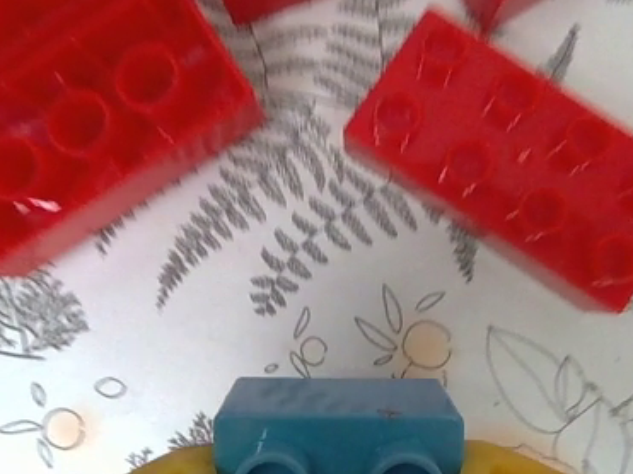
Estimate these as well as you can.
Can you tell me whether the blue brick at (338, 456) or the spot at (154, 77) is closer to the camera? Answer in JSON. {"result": "blue brick at (338, 456)"}
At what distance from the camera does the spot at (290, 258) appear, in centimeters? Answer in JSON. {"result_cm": 14.7}
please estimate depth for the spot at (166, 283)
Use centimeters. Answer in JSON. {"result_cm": 14.8}
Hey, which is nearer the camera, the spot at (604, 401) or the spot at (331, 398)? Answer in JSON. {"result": "spot at (331, 398)"}
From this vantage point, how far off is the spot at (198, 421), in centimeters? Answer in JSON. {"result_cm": 14.5}
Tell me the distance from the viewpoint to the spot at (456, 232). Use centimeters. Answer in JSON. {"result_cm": 14.5}
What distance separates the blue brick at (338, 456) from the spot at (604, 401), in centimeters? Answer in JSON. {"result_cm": 8.6}
